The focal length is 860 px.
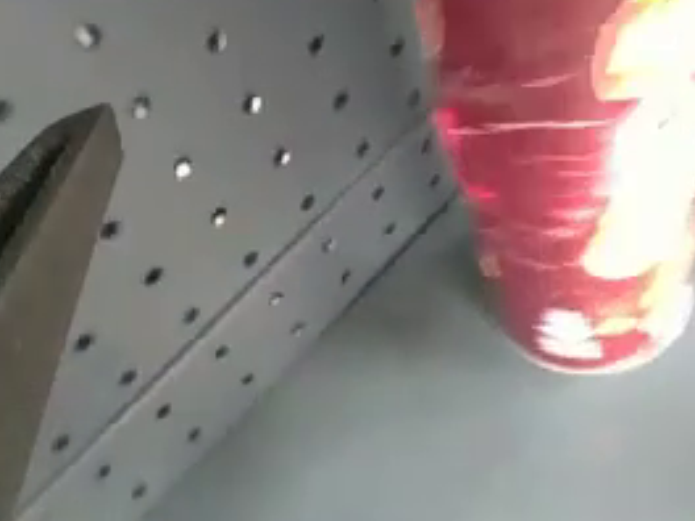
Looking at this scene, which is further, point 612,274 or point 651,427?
point 651,427

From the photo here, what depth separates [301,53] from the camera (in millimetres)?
226

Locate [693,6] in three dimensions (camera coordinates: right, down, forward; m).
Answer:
(0.061, -0.044, 0.145)

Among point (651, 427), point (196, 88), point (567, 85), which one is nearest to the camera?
point (567, 85)

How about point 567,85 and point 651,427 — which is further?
point 651,427

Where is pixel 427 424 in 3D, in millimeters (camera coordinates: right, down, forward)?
(27, 54, 291)

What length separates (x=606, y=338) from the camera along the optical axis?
0.861ft

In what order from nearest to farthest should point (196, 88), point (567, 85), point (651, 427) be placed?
point (567, 85)
point (196, 88)
point (651, 427)

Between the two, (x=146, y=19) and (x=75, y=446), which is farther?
(x=75, y=446)

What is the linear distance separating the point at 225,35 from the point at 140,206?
48 millimetres

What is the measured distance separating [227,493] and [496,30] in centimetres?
19.6

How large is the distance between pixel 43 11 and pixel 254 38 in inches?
2.23

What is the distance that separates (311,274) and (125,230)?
82 mm

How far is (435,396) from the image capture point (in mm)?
295

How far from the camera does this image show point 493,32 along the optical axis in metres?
0.150

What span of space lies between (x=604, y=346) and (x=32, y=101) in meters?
0.180

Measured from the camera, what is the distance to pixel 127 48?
0.188 m

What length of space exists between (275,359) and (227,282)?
50 mm

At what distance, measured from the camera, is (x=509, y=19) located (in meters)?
0.145

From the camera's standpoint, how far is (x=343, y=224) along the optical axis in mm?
283

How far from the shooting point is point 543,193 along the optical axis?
0.191m

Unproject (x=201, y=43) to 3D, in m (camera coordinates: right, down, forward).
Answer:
(-0.034, -0.051, 0.202)

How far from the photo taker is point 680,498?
266mm
